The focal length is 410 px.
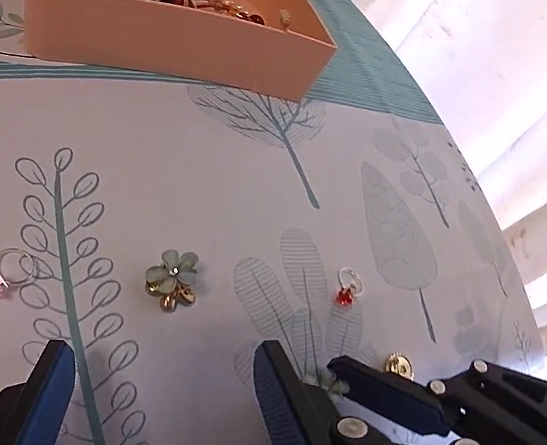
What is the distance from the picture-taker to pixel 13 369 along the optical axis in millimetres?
114

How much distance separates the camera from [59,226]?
14.8 centimetres

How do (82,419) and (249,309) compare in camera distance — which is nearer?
(82,419)

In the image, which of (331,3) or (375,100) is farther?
(331,3)

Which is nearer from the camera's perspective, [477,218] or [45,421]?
[45,421]

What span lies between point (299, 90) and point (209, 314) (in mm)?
159

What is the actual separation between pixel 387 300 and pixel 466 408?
0.082 meters

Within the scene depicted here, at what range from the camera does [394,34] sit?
0.563m

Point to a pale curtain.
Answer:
[545, 16]

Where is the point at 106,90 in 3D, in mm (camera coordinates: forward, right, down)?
(195, -84, -70)

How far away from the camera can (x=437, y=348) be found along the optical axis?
220mm

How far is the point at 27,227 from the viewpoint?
14.1cm

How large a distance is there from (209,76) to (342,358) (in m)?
0.169

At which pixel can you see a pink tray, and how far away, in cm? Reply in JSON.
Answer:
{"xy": [177, 43], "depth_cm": 20.4}

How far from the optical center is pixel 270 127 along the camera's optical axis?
9.40 inches

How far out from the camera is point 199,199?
18.8 cm

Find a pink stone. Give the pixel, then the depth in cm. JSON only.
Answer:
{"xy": [7, 274], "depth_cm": 12.8}

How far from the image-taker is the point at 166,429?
131mm

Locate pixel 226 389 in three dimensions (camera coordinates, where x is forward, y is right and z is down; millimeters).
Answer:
(150, -16, 64)

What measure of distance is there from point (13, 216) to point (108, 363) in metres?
0.070
